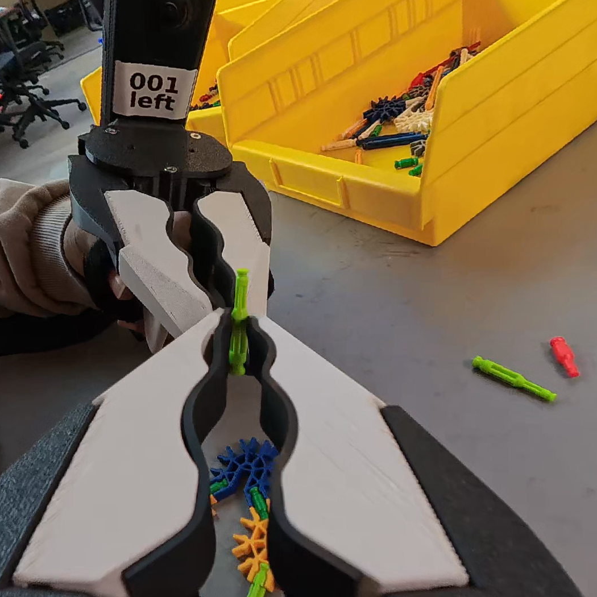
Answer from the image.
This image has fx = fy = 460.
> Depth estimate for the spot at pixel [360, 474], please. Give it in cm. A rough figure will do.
8 centimeters from the camera.
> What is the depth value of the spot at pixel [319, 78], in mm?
Approximately 439 millimeters.
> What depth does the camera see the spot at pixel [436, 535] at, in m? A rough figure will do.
0.07 meters or so.
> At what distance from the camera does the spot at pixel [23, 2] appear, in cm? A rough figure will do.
About 513 centimeters from the camera.
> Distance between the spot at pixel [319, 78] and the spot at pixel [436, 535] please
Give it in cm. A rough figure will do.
Approximately 43 centimeters.
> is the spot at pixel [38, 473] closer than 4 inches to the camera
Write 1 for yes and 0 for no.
1
